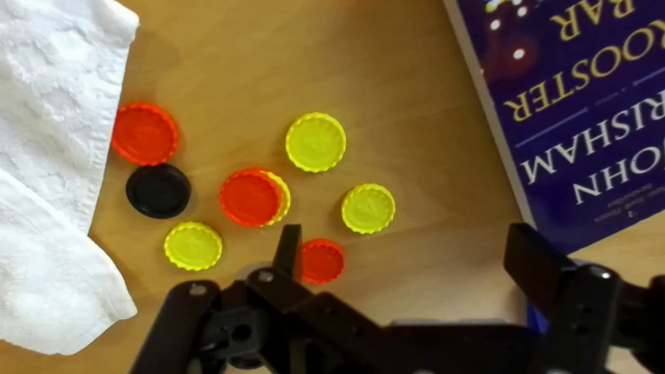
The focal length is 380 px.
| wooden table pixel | [415, 93] |
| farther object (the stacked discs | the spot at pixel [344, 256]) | spot at pixel [344, 256] |
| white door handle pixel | no white door handle visible |
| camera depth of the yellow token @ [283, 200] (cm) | 20.8 |
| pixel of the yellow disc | [315, 142] |
